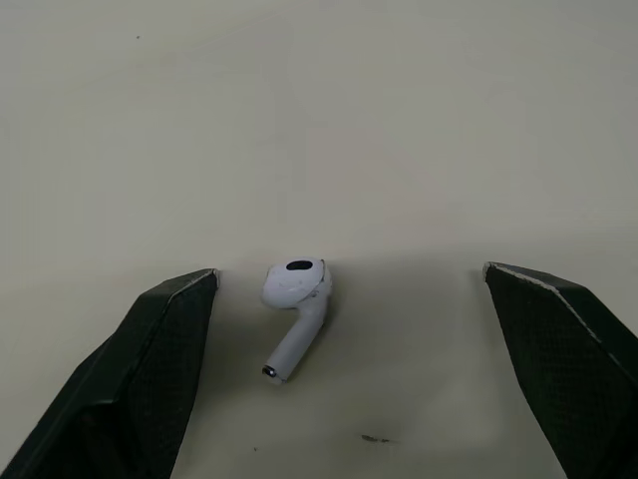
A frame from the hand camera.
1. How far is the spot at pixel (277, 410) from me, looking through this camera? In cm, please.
Approximately 9 centimetres.
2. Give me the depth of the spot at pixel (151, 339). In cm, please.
Approximately 6 centimetres.
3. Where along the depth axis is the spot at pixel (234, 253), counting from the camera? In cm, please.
Approximately 11 centimetres.
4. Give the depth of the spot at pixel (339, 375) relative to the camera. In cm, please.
Approximately 9 centimetres.
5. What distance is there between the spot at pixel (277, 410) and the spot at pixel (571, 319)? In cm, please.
Approximately 6 centimetres.
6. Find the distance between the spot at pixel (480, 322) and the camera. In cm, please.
Approximately 10 centimetres.
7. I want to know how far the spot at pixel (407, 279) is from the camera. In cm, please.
Approximately 10 centimetres.
